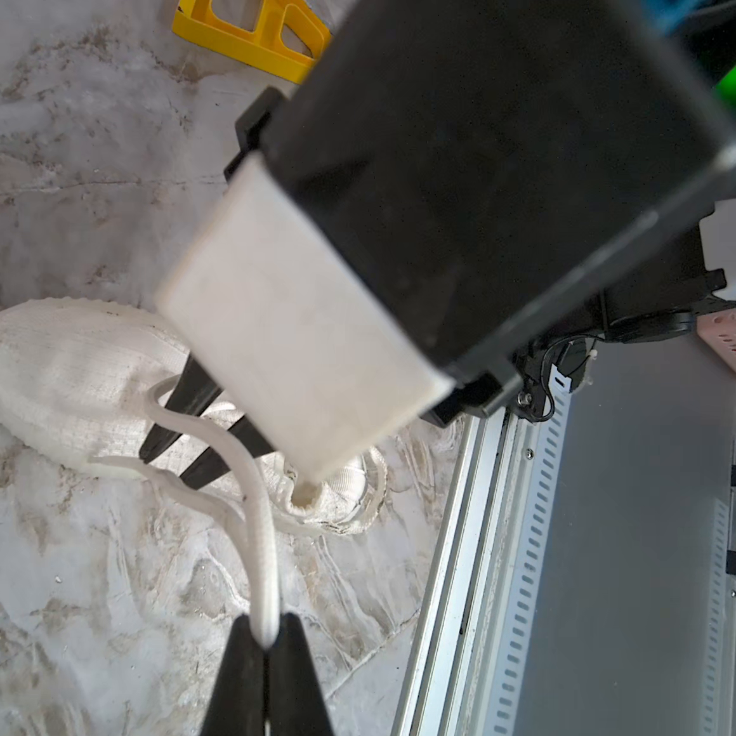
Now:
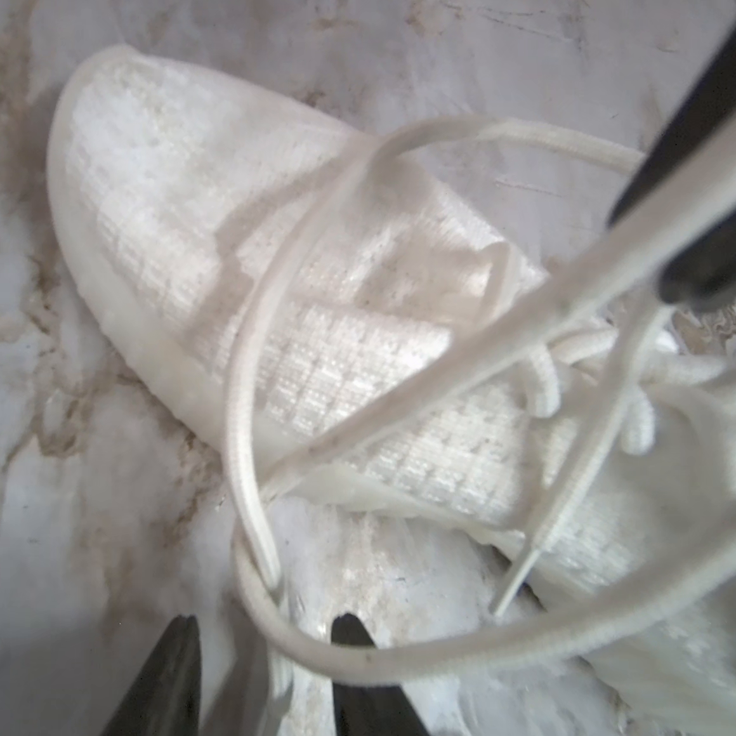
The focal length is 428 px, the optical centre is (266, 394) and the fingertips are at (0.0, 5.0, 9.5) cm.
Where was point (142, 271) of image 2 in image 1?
[24, 417]
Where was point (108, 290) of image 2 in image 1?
[10, 423]
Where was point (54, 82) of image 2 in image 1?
out of view
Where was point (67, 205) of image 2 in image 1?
out of view
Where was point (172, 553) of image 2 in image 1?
[63, 515]
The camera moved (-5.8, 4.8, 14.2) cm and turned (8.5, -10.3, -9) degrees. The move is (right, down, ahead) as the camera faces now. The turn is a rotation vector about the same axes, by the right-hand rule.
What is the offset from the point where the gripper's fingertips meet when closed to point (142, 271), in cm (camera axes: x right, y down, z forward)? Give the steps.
In image 1: (24, 417)
Lens distortion: small
Without the rotation = (24, 417) rotated by (-8.5, 10.3, 9) degrees = (109, 447)
Shift in y = 447 - 271 = 176 px
Pixels from centre = 447 - 394 = 53 px
Depth = (focal length * move down - pixels from centre * move ahead) / shift = (428 * 4.8 - 53 * 14.2) / 176 = (2054.4 - 752.6) / 176 = 1301.8 / 176 = 7.4 cm
Right of the camera = (x - centre x) * depth / focal length = (142 - 266) * 7.4 / 428 = -2.1 cm
Down from the camera = (y - centre y) * depth / focal length = (271 - 394) * 7.4 / 428 = -2.1 cm
Offset = (right, down, depth) - fingertips = (-2.1, -2.1, 7.4) - (0.0, 5.0, 9.5) = (-2.1, -7.1, -2.1) cm
Between the fingers? no
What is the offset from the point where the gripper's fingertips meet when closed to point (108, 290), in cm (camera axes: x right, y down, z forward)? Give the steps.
In image 1: (10, 423)
Lens distortion: small
Without the rotation = (10, 423) rotated by (-8.5, 10.3, 9) degrees = (96, 450)
Shift in y = 450 - 290 = 160 px
Pixels from centre = 450 - 394 = 56 px
Depth = (focal length * move down - pixels from centre * move ahead) / shift = (428 * 4.8 - 56 * 14.2) / 160 = (2054.4 - 795.2) / 160 = 1259.2 / 160 = 7.9 cm
Right of the camera = (x - centre x) * depth / focal length = (108 - 266) * 7.9 / 428 = -2.9 cm
Down from the camera = (y - centre y) * depth / focal length = (290 - 394) * 7.9 / 428 = -1.9 cm
Offset = (right, down, depth) - fingertips = (-2.9, -1.9, 7.9) - (0.0, 5.0, 9.5) = (-2.9, -6.9, -1.6) cm
Between the fingers? no
